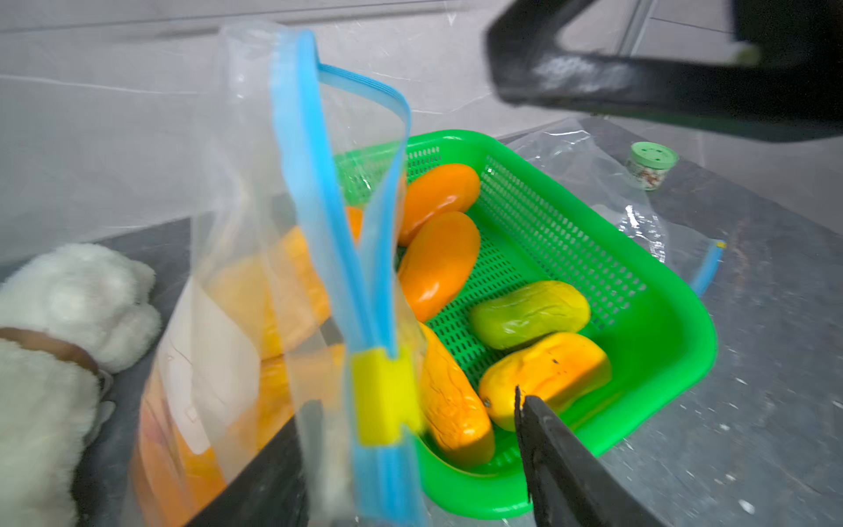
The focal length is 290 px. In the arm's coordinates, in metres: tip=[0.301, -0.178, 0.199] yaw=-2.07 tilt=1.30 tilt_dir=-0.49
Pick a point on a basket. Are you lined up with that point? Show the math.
Basket: pixel (661, 365)
Spot straight below the gripper: (422, 492)
Offset right in the picture ≈ 0.175 m
Offset up in the picture ≈ 0.072 m
Picture right, in the arm's axes = (cos(yaw), sin(yaw)) = (cos(-2.07), sin(-2.07)) = (-0.479, -0.878)
Picture up, in the arm's axes = (-sin(yaw), cos(yaw)) = (0.878, -0.479)
Move = offset right × picture right + offset up × picture up = 0.175 × (-0.479, -0.878) + 0.072 × (0.878, -0.479) = (-0.021, -0.188) m
Target = tip + move = (0.301, -0.178) + (-0.021, -0.188) = (0.280, -0.366) m
Length of the move = √((-0.021)² + (-0.188)²) = 0.189 m
Lined up (within 0.02 m)? 0.189 ≥ 0.02, so no
